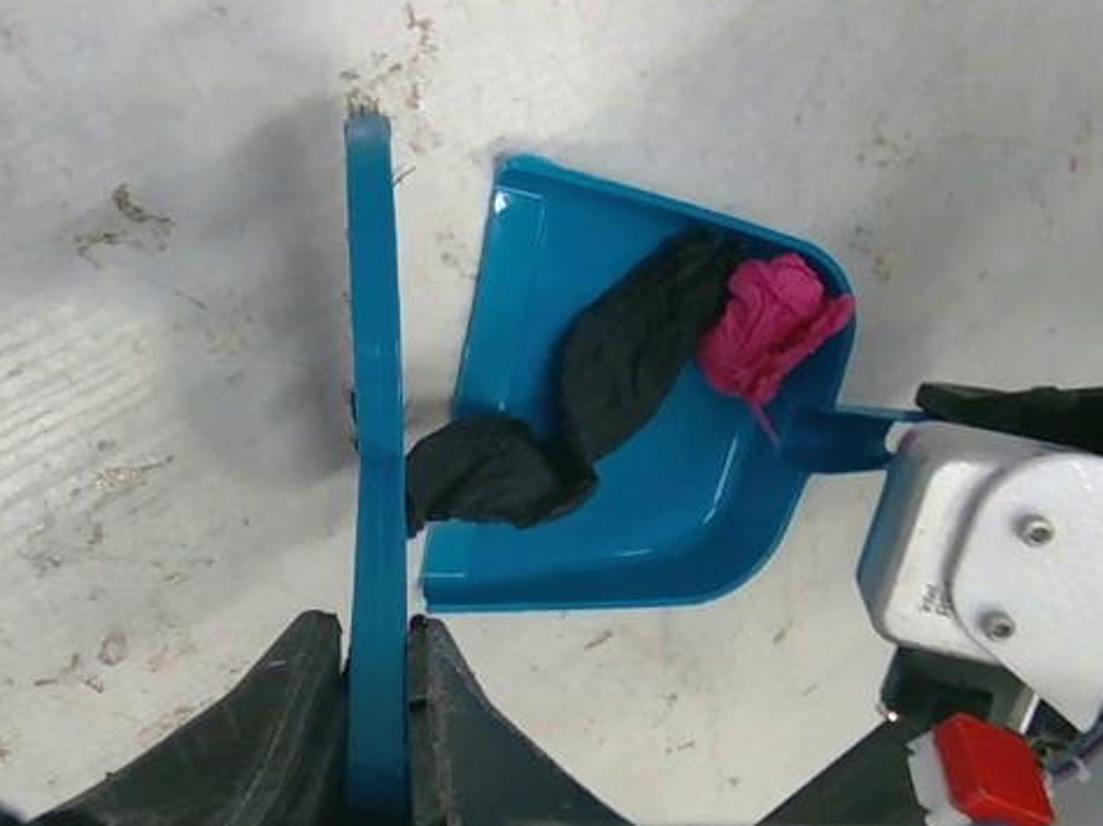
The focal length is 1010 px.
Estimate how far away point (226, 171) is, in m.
0.23
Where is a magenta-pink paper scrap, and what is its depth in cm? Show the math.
Position in the image: (773, 322)
Endpoints: (728, 394), (811, 267)
Apparent span = √((811 - 728)² + (394 - 267)²) = 152 px
Physical span ≈ 4.2 cm
Distance = focal length · physical span / apparent span = 1010 · 4.2 / 152 = 27.9 cm
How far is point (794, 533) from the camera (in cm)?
37.8
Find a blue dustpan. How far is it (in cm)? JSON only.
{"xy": [638, 531], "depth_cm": 33.0}
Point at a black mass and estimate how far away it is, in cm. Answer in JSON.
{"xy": [594, 389], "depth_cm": 28.0}
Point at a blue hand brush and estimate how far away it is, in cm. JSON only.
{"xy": [373, 368], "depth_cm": 15.1}
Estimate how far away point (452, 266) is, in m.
0.26
